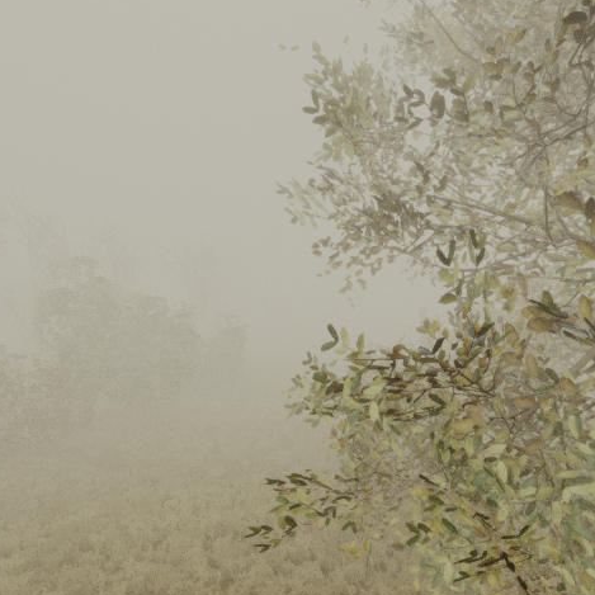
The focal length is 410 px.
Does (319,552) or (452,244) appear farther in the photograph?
(319,552)

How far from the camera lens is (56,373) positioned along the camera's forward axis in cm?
1928

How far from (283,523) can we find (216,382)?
2270 centimetres

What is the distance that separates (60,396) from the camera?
17757 mm

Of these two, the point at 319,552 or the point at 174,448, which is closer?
the point at 319,552

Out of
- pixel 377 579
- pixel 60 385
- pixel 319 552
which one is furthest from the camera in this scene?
pixel 60 385

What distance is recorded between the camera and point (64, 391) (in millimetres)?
18243

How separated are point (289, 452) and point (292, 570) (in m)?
6.27

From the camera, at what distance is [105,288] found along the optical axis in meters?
19.8

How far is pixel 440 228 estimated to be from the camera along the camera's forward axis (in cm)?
466

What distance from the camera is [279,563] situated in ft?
32.6

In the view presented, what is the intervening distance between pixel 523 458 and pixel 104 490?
43.5 ft

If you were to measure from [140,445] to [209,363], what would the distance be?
863cm

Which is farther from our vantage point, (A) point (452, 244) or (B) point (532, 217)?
(B) point (532, 217)

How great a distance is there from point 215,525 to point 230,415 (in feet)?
30.5

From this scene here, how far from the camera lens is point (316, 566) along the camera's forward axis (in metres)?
9.34

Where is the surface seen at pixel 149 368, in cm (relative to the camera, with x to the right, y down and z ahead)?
(-699, 347, 1993)

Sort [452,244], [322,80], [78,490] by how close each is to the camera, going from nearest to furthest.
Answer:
[452,244]
[322,80]
[78,490]

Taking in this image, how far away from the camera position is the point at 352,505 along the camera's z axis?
4066 mm

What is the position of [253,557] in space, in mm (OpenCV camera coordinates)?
(-1095, 6614, 10093)

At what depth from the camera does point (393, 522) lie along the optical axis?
711 centimetres

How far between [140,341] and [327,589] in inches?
610
